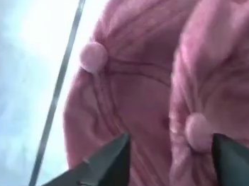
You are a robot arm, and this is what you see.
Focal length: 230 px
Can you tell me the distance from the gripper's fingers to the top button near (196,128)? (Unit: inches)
I'd put it at 0.6 inches.
